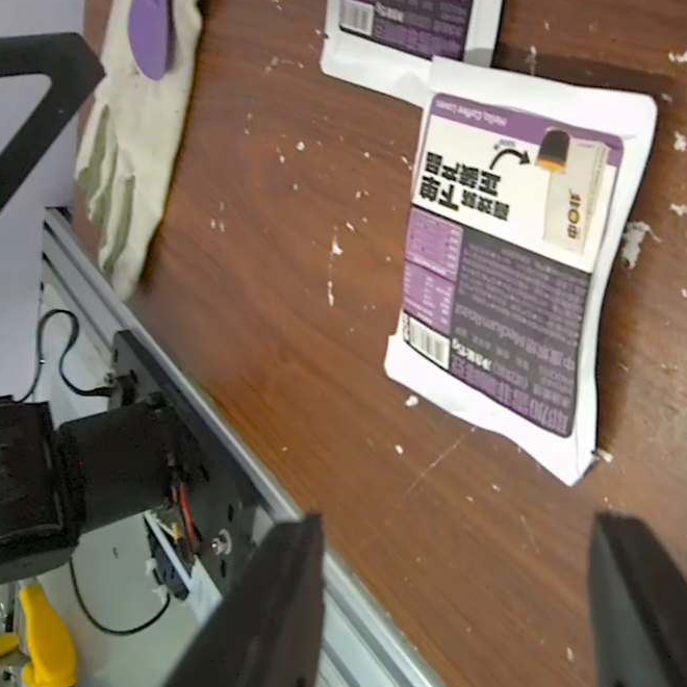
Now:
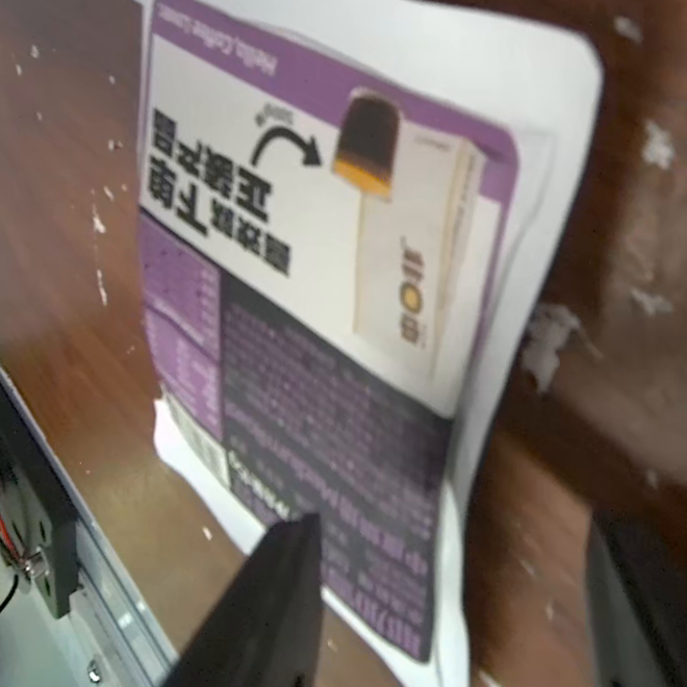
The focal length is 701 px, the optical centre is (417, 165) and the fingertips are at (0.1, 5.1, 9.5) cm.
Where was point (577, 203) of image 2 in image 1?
[646, 168]
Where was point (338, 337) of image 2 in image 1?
[534, 245]
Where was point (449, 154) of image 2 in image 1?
[593, 149]
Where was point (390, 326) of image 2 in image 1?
[562, 232]
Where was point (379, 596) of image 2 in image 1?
[544, 397]
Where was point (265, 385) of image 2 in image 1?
[485, 286]
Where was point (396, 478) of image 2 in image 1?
[560, 314]
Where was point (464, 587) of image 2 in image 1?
[596, 376]
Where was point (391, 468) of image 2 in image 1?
[558, 309]
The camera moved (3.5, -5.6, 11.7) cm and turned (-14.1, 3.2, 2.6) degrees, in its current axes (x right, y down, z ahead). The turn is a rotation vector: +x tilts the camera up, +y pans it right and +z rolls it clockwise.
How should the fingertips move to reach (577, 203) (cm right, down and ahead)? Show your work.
Same point in image 1: (646, 168)
Lens distortion: small
With the camera's turn undone = (646, 168) rotated by (14.1, -3.2, -2.6) degrees = (606, -16)
Shift in y = -16 - 203 = -219 px
Pixels from centre = -16 - 165 = -181 px
Depth = (focal length * move down - pixels from centre * move ahead) / shift = (701 * (-5.6) - (-181) * 11.7) / (-219) = (-3925.6 - (-2117.7)) / (-219) = -1807.9 / (-219) = 8.3 cm
Right of the camera = (x - centre x) * depth / focal length = (577 - 417) * 8.3 / 701 = 1.9 cm
Down from the camera = (y - centre y) * depth / focal length = (203 - 165) * 8.3 / 701 = 0.4 cm
Offset = (right, down, depth) - fingertips = (1.9, 0.4, 8.3) - (0.1, 5.1, 9.5) = (1.8, -4.7, -1.2) cm
Is that point where the fingertips would close? no
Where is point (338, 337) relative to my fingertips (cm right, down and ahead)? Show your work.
Same point in image 1: (534, 245)
Lens distortion: small
With the camera's turn undone = (534, 245) rotated by (14.1, -3.2, -2.6) degrees = (494, 67)
Shift in y = 67 - 337 = -270 px
Pixels from centre = 67 - 165 = -98 px
Depth = (focal length * move down - pixels from centre * move ahead) / shift = (701 * (-5.6) - (-98) * 11.7) / (-270) = (-3925.6 - (-1146.6)) / (-270) = -2779 / (-270) = 10.3 cm
Right of the camera = (x - centre x) * depth / focal length = (338 - 417) * 10.3 / 701 = -1.2 cm
Down from the camera = (y - centre y) * depth / focal length = (337 - 165) * 10.3 / 701 = 2.5 cm
Offset = (right, down, depth) - fingertips = (-1.2, 2.5, 10.3) - (0.1, 5.1, 9.5) = (-1.3, -2.6, 0.8) cm
Is that point where the fingertips would close? no
